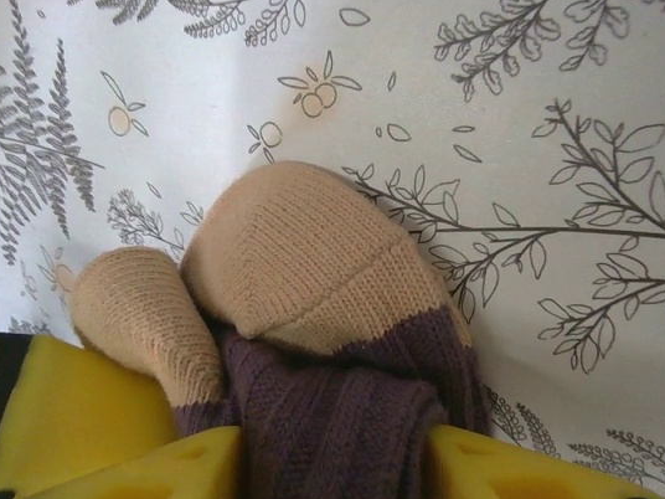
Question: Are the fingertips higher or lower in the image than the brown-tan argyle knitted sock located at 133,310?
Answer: In the image, the fingertips appear lower than the brown-tan argyle knitted sock located at 133,310.

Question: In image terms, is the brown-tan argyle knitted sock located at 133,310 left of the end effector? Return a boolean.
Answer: true

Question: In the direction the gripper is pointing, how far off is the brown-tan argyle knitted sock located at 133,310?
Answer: Along the tool axis, the brown-tan argyle knitted sock located at 133,310 sits beyond the tool tip by 0.019 meters.

